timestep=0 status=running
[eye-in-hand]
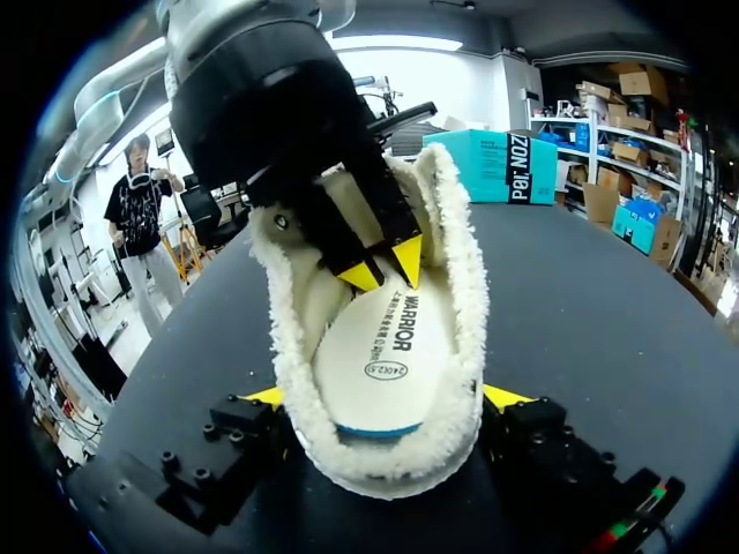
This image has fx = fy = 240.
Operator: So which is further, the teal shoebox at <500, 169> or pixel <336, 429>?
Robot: That would be the teal shoebox at <500, 169>.
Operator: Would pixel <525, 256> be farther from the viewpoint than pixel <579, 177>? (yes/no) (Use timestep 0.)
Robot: No
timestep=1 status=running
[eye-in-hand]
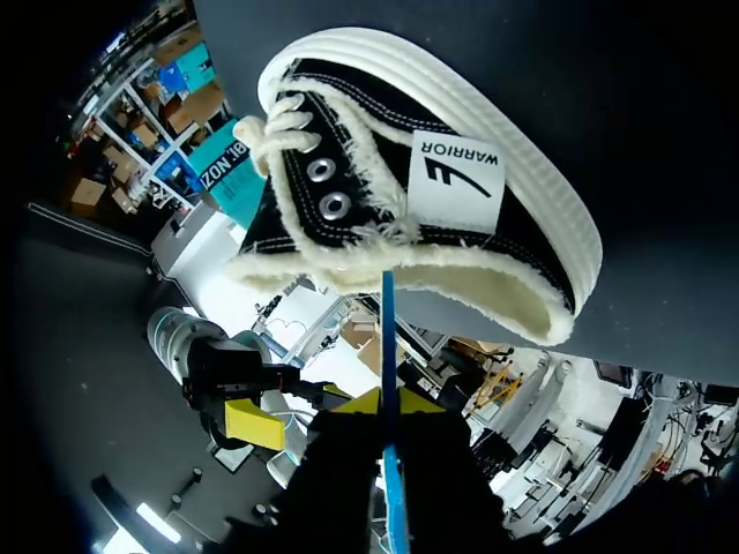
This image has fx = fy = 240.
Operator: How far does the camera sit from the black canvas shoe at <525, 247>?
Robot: I'd say 0.080 metres.
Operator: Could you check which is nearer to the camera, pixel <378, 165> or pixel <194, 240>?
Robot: Going with pixel <378, 165>.
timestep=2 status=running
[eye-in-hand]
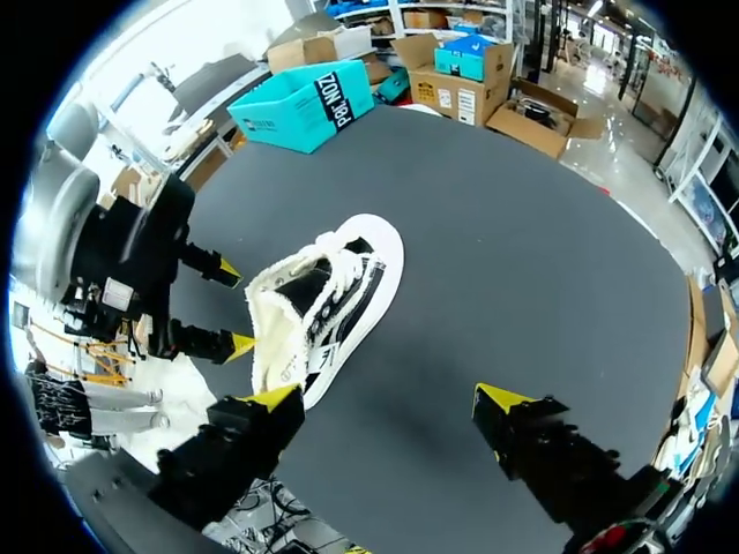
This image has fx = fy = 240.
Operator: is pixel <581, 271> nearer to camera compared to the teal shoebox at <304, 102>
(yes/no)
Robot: Yes
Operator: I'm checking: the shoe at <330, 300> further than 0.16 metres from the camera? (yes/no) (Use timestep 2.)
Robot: Yes
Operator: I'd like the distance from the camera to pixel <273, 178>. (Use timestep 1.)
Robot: 0.080 metres.
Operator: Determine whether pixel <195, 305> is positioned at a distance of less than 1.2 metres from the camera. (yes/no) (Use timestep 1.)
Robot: No
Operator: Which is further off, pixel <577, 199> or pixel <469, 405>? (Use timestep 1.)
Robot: Pixel <469, 405> is further away.
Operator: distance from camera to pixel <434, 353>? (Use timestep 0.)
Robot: Looks like 0.091 metres.
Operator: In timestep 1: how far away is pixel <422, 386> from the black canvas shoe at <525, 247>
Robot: Best guess: 3.234 metres.
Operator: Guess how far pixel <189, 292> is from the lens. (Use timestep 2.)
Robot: Estimated at 0.371 metres.
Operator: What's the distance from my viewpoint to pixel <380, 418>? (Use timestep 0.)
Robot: The camera is 0.066 metres from pixel <380, 418>.
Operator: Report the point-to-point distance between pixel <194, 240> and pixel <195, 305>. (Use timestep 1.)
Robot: 0.985 metres
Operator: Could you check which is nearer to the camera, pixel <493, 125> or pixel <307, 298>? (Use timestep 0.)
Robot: The nearer one is pixel <307, 298>.
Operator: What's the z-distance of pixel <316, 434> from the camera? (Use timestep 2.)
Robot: The camera is 0.248 metres from pixel <316, 434>.
